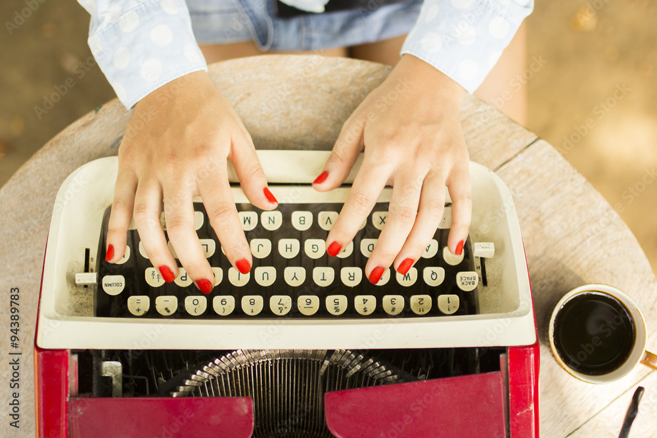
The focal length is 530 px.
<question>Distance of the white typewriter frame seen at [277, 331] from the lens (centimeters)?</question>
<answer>32.6cm.</answer>
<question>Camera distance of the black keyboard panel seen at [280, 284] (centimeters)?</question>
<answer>38.8cm.</answer>
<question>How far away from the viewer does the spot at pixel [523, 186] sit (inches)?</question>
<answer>16.2in.</answer>
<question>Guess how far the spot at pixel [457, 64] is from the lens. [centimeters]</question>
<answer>37.1cm.</answer>
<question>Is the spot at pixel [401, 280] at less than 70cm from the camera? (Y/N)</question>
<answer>Y.</answer>
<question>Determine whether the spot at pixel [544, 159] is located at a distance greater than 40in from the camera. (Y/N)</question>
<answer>N.</answer>
